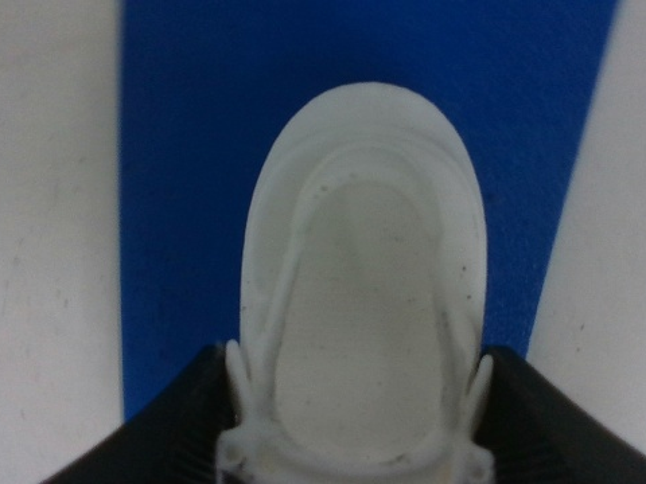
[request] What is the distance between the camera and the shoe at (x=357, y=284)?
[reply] Roughly 13.9 centimeters.
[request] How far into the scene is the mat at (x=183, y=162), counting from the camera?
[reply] It's roughly 14.0 centimeters from the lens.
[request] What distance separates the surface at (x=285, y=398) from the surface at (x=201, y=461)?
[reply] The distance is about 4.4 centimeters.
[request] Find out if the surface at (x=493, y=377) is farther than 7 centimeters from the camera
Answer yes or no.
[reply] yes
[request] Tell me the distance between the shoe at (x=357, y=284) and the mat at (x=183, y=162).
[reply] Just about 4.9 centimeters.
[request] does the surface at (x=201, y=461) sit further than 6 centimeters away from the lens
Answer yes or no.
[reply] yes
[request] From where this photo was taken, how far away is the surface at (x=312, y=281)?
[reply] About 13.9 centimeters from the camera.
